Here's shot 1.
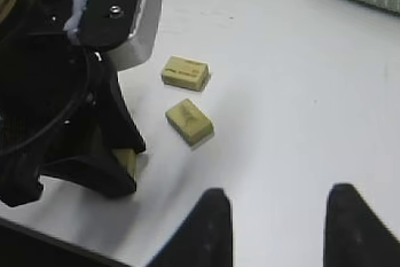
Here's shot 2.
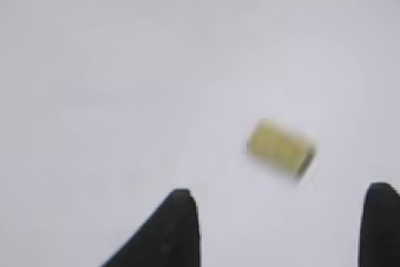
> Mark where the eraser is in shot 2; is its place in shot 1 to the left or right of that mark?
Left
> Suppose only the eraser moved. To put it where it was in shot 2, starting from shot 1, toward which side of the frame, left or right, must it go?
Right
